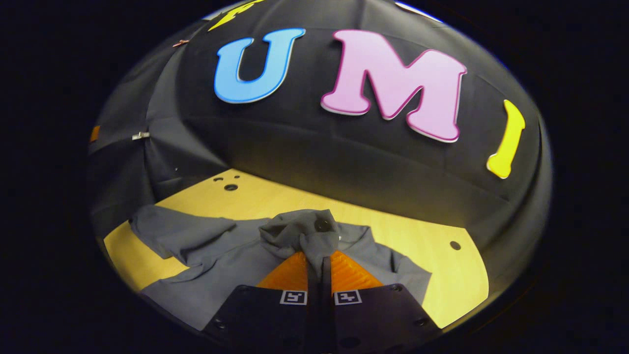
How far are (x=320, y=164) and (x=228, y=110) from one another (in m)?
0.373

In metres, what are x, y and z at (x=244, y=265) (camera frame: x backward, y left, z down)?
(-0.246, 0.139, 0.187)

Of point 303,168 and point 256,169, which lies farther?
point 256,169

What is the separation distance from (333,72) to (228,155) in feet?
1.734

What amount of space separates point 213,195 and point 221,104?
360 mm

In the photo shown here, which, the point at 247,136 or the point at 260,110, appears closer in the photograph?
the point at 260,110

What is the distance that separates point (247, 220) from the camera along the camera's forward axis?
0.380 m

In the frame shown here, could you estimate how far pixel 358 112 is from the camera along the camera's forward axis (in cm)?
33.4

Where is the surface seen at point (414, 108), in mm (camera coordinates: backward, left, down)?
(-279, -231, -193)

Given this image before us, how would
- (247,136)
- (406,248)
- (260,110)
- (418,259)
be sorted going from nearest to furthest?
1. (418,259)
2. (406,248)
3. (260,110)
4. (247,136)

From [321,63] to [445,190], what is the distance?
53.4 centimetres

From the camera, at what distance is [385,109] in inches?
12.12

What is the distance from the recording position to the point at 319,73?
298 mm

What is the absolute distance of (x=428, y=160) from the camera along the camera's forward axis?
1.116 feet

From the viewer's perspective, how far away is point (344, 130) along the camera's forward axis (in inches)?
14.87

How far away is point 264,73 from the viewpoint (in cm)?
31.5

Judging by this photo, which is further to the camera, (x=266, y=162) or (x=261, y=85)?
(x=266, y=162)

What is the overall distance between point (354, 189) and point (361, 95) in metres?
0.315

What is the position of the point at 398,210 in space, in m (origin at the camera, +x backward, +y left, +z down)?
(-0.482, -0.287, 0.113)

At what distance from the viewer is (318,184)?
20.89 inches

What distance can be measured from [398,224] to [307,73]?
1.852 ft

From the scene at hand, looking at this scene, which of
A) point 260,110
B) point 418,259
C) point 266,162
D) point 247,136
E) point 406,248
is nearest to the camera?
point 418,259

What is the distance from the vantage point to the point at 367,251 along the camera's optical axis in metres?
0.331
